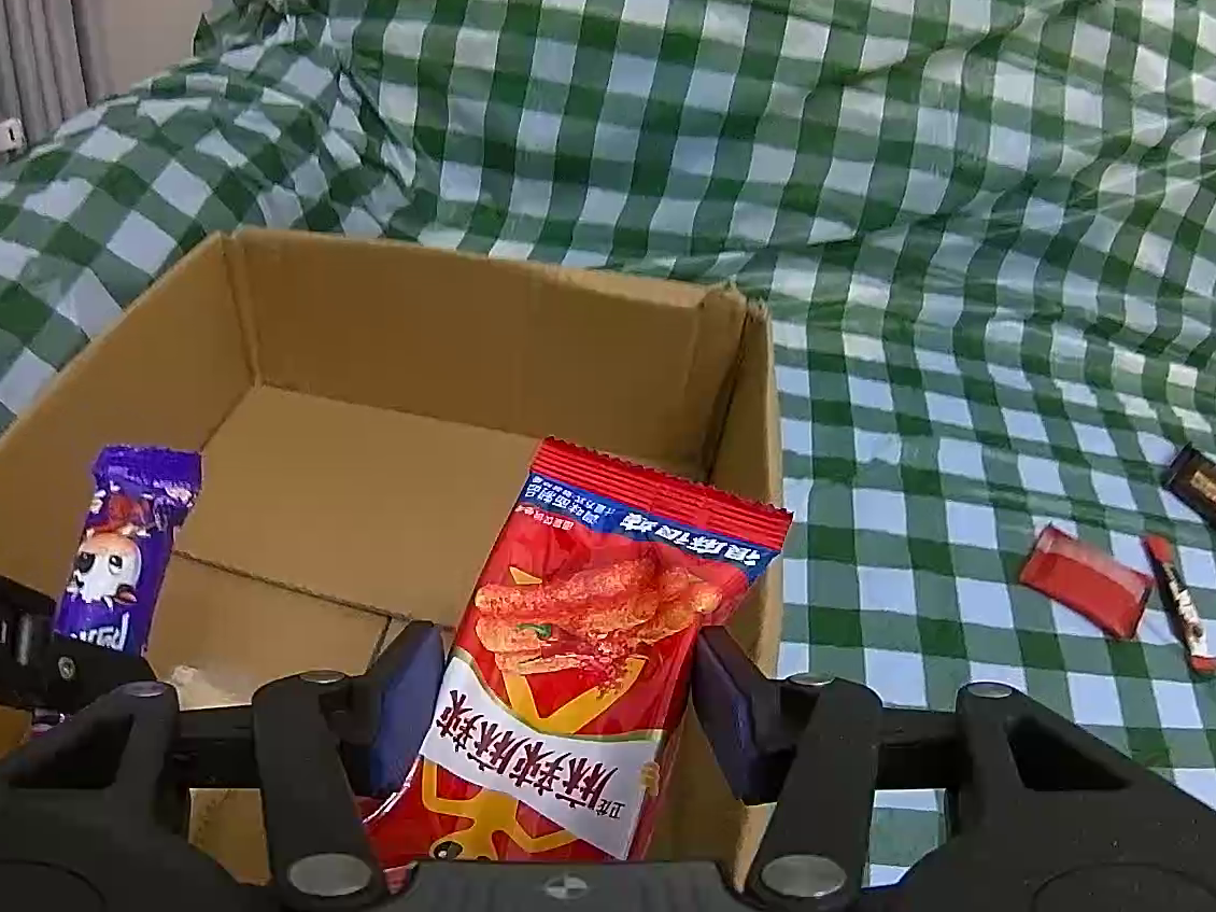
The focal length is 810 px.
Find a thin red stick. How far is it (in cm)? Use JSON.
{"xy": [1176, 605], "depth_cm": 37.1}
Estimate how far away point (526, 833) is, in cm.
12.2
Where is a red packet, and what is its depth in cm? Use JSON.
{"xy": [1089, 578], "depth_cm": 38.3}
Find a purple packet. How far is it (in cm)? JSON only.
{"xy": [125, 549], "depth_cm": 19.0}
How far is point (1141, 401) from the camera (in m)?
0.528
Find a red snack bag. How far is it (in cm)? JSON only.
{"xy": [588, 648], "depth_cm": 14.1}
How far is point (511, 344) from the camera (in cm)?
39.3
